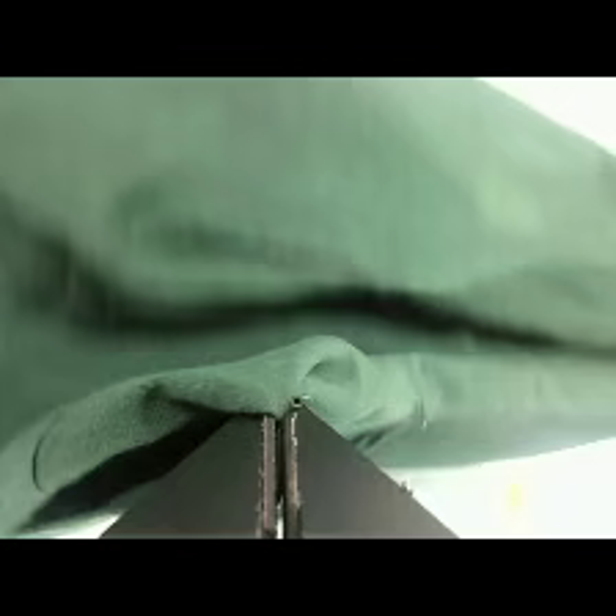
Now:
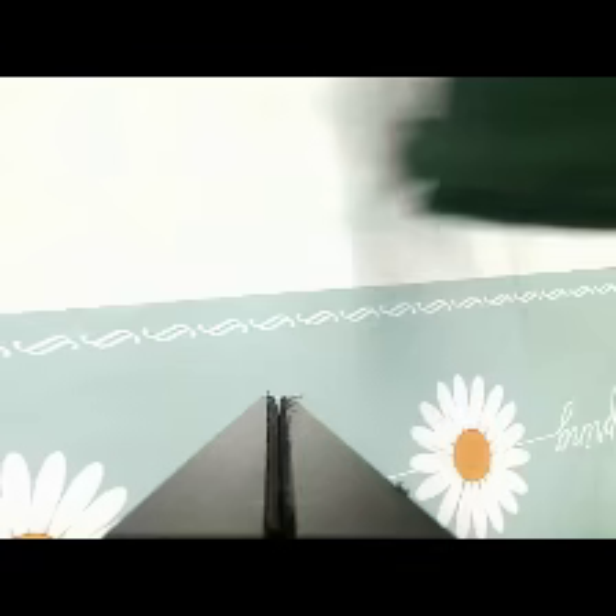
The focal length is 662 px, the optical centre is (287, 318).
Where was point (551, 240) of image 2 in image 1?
out of view
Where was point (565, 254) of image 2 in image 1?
out of view
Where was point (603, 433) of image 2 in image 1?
out of view
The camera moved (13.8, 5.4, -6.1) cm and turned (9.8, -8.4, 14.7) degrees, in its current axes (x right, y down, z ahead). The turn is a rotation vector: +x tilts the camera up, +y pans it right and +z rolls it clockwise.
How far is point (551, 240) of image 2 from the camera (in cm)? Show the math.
Same point in image 1: out of view, so can't triangulate
Estimated depth ≈ 55.9 cm
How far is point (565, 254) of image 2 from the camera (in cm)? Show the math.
Same point in image 1: out of view, so can't triangulate
Estimated depth ≈ 56.6 cm
